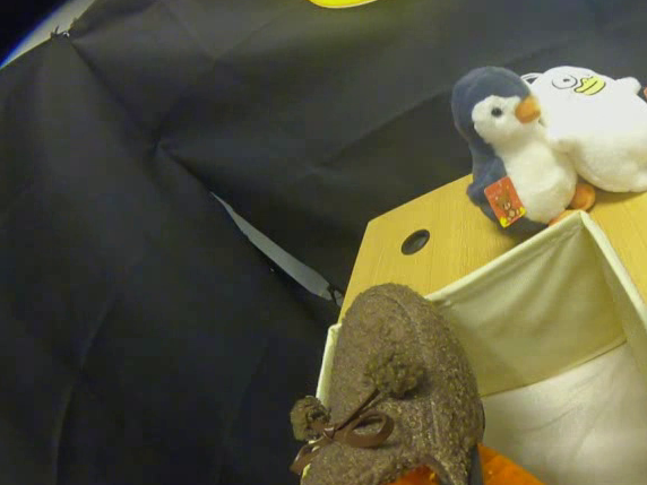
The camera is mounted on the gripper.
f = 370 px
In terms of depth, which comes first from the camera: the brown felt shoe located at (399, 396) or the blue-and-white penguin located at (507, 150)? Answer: the brown felt shoe
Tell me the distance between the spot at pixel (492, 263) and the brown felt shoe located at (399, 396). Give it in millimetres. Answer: 107 mm
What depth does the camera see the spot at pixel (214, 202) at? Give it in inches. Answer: 35.4 in
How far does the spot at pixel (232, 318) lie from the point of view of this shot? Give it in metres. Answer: 0.815 m
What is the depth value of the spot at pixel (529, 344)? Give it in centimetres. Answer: 21.9 cm
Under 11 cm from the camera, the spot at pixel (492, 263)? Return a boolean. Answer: false
